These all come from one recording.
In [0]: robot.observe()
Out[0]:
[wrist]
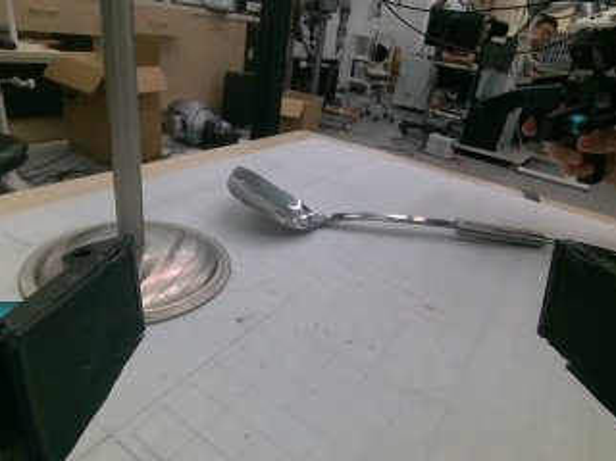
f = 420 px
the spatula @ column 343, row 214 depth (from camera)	17.4 inches.
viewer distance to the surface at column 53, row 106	92.5 inches.
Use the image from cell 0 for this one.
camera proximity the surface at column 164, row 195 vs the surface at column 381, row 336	The surface at column 381, row 336.
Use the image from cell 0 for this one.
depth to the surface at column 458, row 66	145.5 inches.
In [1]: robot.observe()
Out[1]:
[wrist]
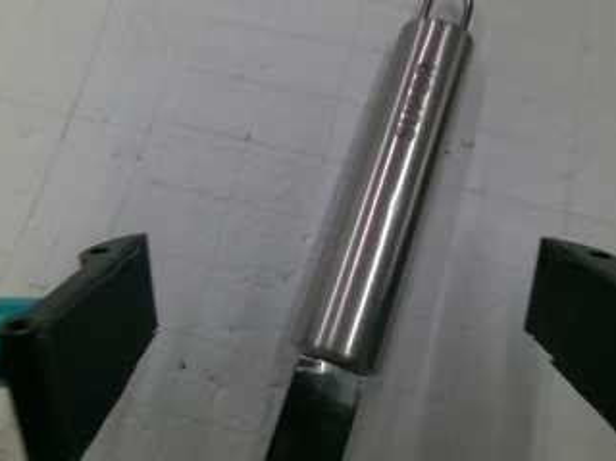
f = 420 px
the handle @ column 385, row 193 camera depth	4.3 inches.
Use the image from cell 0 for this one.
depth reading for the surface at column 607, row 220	23.2 inches.
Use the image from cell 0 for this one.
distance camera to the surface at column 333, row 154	26.9 inches.
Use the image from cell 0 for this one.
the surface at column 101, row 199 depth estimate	16.3 inches.
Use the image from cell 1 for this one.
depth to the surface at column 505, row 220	4.8 inches.
